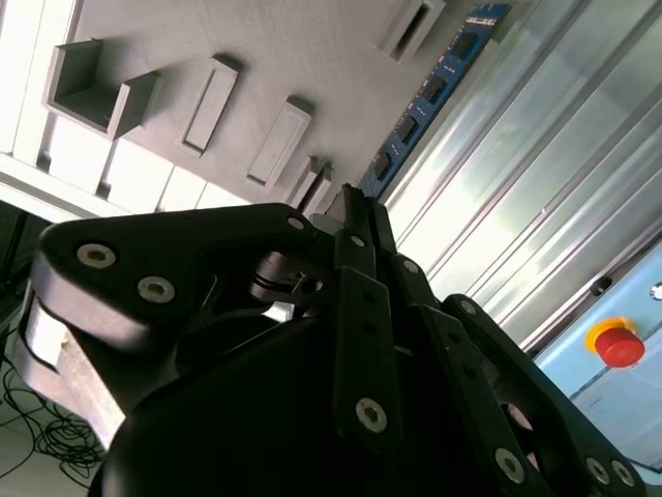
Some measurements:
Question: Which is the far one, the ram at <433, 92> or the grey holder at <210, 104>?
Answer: The grey holder.

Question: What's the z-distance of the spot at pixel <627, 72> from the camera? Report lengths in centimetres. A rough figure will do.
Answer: 25 cm.

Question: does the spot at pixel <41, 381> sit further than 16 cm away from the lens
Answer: No.

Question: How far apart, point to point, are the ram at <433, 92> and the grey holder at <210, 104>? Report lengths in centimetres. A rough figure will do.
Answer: 14 cm.

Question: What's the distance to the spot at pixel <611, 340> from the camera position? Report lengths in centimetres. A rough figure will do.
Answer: 29 cm.

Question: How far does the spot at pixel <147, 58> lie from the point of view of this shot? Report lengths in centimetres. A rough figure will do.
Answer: 23 cm.

